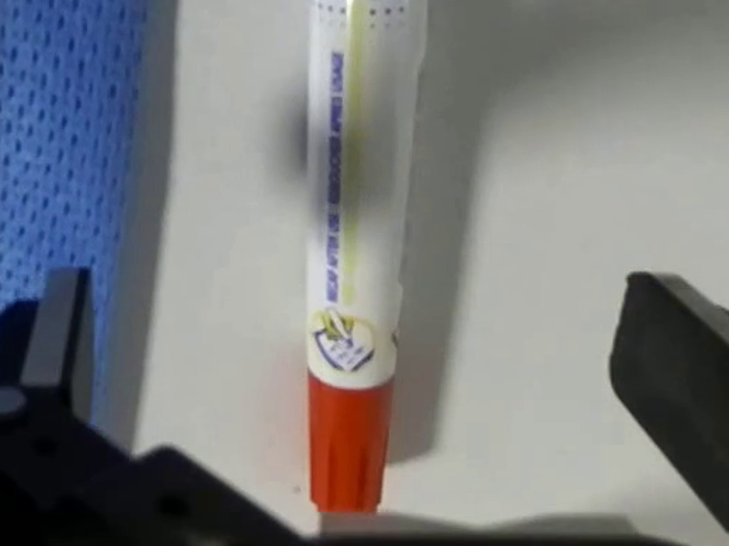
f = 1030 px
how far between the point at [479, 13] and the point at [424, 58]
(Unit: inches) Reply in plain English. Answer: A string stretched from the point at [479, 13] to the point at [424, 58] would measure 0.5 inches.
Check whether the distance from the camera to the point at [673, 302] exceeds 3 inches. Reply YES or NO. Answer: YES
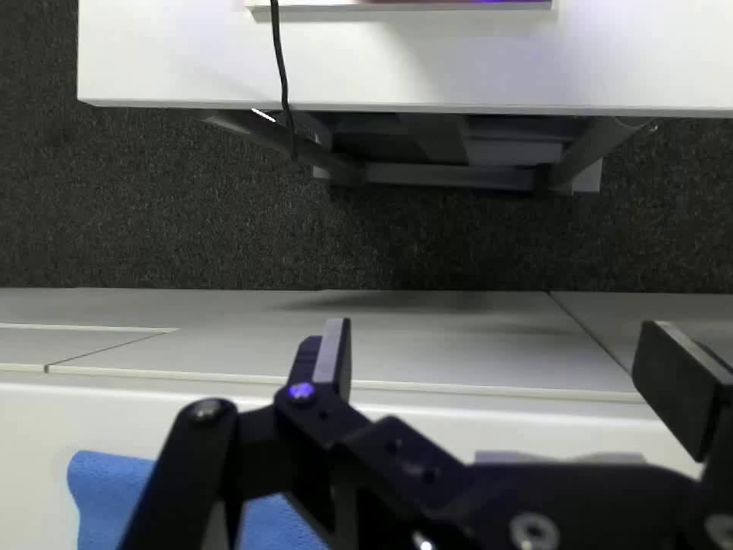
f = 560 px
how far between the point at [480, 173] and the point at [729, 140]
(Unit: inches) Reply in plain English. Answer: A string stretched from the point at [480, 173] to the point at [729, 140] would measure 17.6 inches.
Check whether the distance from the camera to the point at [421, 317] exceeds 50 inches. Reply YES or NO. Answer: NO
